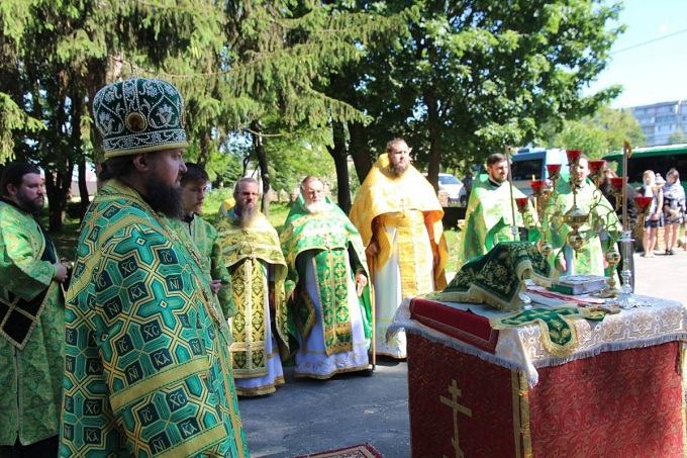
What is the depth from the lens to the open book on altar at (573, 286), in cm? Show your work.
Edge pixels: (551, 285), (605, 284)
True size across the view ≈ 31.0 cm
Apparent size = √((605 - 551)² + (285 - 284)²) = 54 px
Focal length ≈ 590 px
Distance from the camera = focal length × true size / apparent size = 590 × 31.0 / 54 = 338.7 cm
